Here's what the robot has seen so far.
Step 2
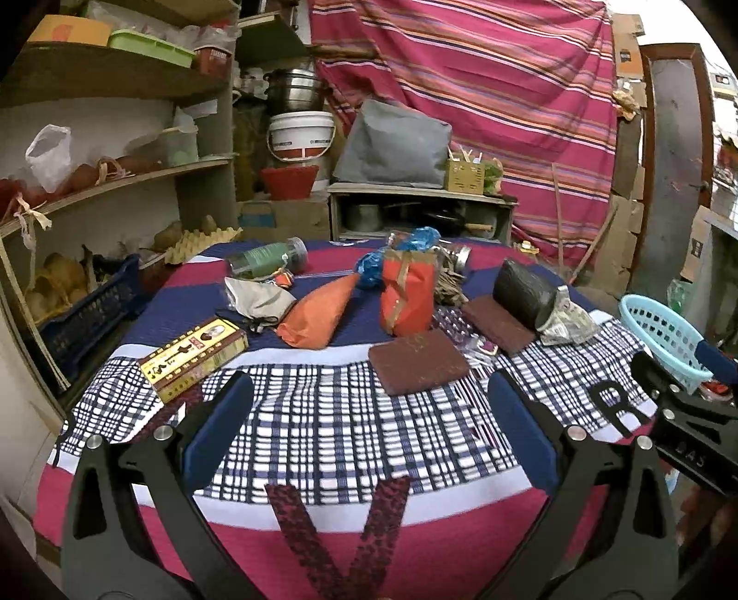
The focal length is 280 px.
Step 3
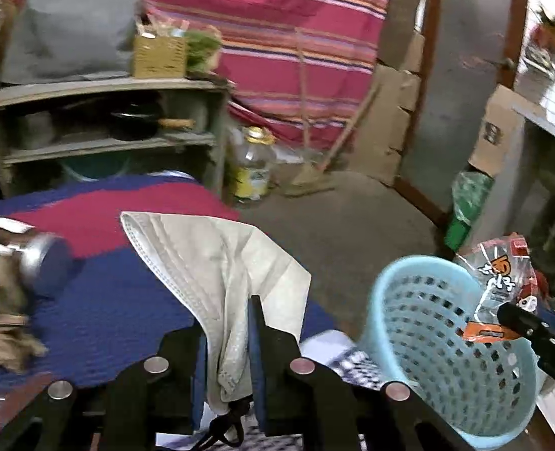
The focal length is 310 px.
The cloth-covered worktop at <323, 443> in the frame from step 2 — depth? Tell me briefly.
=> 19.4 centimeters.
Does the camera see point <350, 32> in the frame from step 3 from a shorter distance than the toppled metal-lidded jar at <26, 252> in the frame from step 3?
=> No
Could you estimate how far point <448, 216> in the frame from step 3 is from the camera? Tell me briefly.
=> Roughly 153.1 centimeters.
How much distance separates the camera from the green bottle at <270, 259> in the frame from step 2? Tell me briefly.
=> 41.1 centimeters from the camera.
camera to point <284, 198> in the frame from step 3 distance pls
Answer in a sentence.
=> It's about 146.0 centimeters away.
